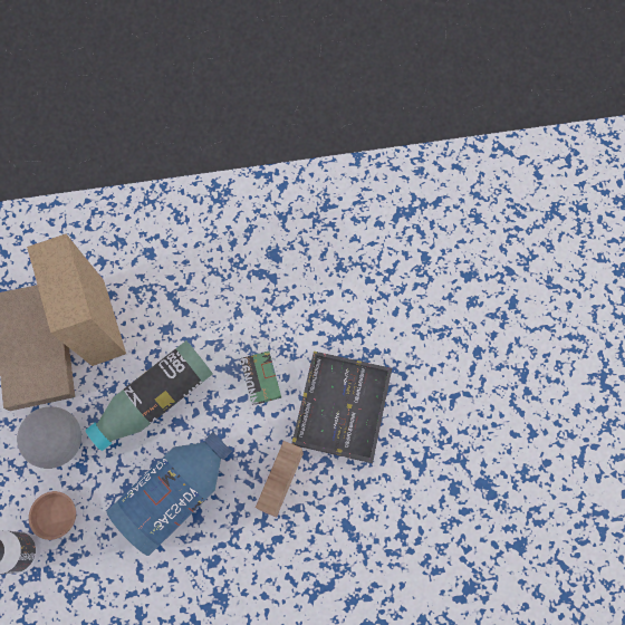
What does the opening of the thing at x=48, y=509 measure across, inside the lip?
4.6 centimeters
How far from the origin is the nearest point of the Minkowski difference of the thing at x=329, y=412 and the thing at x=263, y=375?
2.4 centimeters
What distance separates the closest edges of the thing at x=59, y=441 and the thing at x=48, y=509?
2.5 centimeters
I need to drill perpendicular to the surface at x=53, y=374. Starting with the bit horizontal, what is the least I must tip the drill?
90°
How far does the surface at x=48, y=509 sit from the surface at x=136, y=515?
12.8 centimeters
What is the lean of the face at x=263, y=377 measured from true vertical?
90°
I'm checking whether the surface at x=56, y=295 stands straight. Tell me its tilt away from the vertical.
90°
